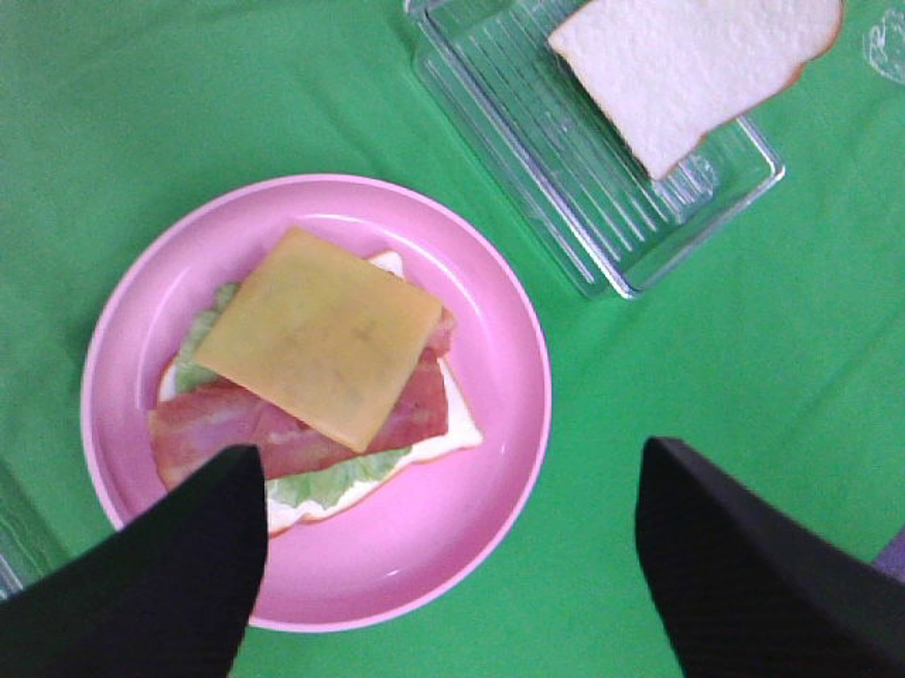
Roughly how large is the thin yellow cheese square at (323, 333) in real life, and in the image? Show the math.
Actual size ≈ 8.7 cm
Opposite edges: (241, 287), (406, 380)
Size in the image = √((406 − 241)² + (380 − 287)²) = 189 px
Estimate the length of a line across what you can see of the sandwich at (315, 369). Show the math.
Actual size ≈ 14.2 cm
Opposite edges: (151, 450), (445, 307)
Size in the image = √((445 − 151)² + (450 − 307)²) = 327 px
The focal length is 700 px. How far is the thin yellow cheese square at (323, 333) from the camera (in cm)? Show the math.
Distance from the camera = focal length × actual size / size in the image = 700 × 8.7 / 189 = 32.2 cm
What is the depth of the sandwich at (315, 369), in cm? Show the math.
Distance from the camera = focal length × actual size / size in the image = 700 × 14.2 / 327 = 30.4 cm
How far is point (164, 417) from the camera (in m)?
0.291
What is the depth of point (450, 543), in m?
0.334
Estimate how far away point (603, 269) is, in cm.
35.9
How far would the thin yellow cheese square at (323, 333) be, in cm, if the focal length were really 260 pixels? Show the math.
Distance from the camera = focal length × actual size / size in the image = 260 × 8.7 / 189 = 12.0 cm
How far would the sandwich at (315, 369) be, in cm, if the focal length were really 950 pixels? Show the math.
Distance from the camera = focal length × actual size / size in the image = 950 × 14.2 / 327 = 41.3 cm
